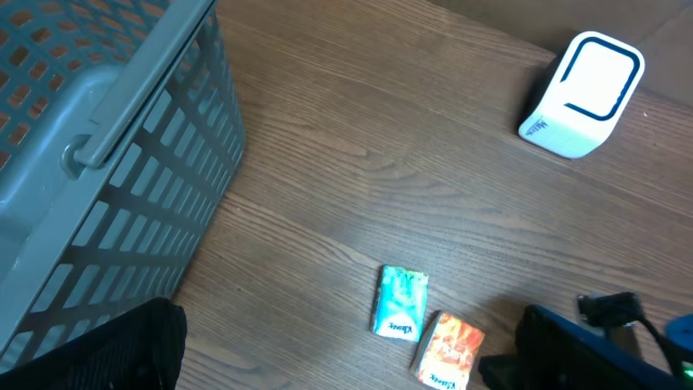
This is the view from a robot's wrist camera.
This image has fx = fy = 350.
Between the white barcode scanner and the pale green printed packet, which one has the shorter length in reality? the pale green printed packet
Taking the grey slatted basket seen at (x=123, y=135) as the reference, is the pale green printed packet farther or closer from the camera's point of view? farther
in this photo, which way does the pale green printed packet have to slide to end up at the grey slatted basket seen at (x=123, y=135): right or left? left
